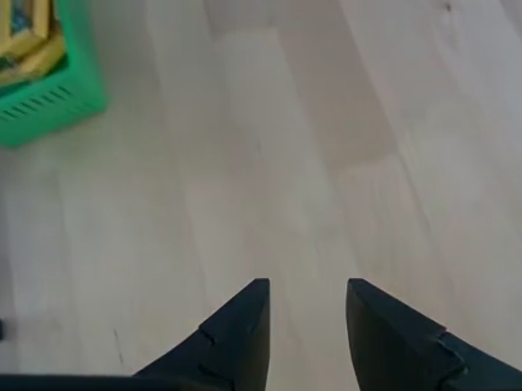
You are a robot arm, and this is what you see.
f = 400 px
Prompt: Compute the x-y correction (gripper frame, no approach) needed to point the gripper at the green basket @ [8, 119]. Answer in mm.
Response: Move the gripper 190mm to the left and 32mm up.

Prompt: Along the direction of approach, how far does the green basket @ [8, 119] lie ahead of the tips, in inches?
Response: Close to 7.3in.

